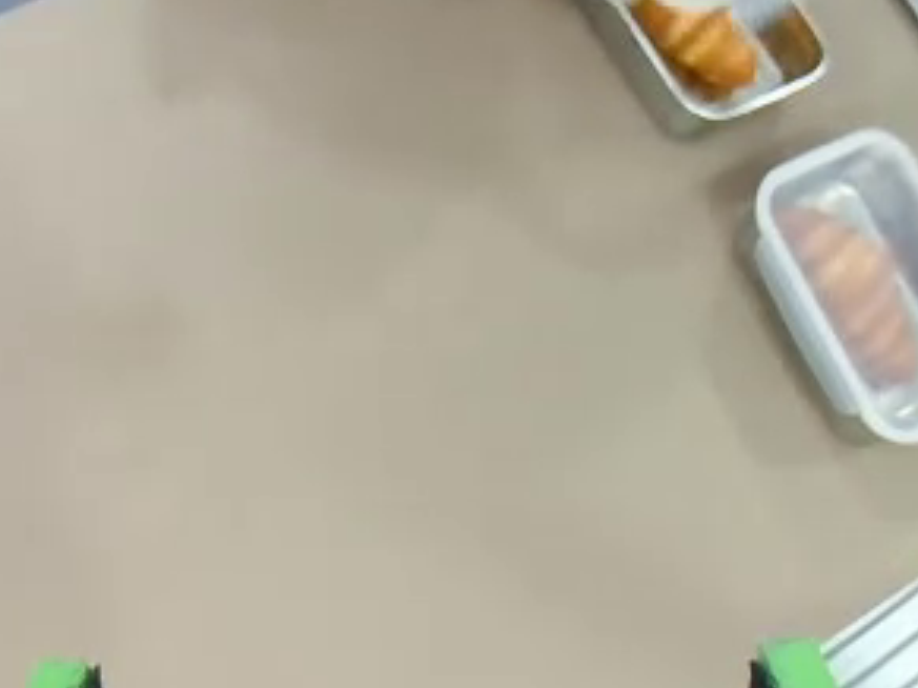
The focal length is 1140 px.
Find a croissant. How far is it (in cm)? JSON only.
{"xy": [853, 269], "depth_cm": 70.7}
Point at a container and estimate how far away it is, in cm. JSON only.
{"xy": [865, 181], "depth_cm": 73.9}
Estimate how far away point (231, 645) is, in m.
0.623
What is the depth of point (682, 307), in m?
0.717
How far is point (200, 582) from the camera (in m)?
0.629
